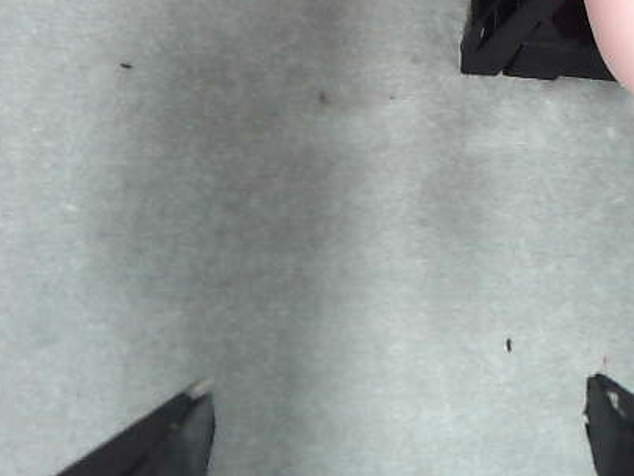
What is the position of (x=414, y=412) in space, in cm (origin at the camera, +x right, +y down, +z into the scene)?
(3.7, 6.6, 26.9)

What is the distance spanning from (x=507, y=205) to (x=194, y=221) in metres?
0.125

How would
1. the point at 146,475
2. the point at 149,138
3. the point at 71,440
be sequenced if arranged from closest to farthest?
1. the point at 146,475
2. the point at 71,440
3. the point at 149,138

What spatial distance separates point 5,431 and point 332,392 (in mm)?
109

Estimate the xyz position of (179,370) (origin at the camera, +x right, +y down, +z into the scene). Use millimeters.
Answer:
(-48, 47, 260)

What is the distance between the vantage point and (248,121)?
0.278 m

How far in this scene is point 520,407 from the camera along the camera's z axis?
274 millimetres

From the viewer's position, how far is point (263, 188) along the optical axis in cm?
27.5

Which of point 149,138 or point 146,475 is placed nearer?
point 146,475

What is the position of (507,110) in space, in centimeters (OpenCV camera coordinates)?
(8.1, -5.4, 29.5)

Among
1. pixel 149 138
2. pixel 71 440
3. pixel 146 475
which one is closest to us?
pixel 146 475

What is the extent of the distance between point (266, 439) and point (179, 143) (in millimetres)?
114

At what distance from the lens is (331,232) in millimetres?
276

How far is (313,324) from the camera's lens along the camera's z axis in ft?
0.882

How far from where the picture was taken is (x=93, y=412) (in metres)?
0.254

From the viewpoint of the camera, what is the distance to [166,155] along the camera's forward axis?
272 millimetres

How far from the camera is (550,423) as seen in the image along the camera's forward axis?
275 mm

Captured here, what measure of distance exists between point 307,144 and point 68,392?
0.122m

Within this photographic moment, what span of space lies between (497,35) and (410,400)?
143 millimetres

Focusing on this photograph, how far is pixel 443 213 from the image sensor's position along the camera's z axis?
0.283 metres

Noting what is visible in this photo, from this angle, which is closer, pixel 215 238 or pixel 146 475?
pixel 146 475

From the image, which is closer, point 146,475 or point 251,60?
point 146,475

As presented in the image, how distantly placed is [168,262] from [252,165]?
0.157ft
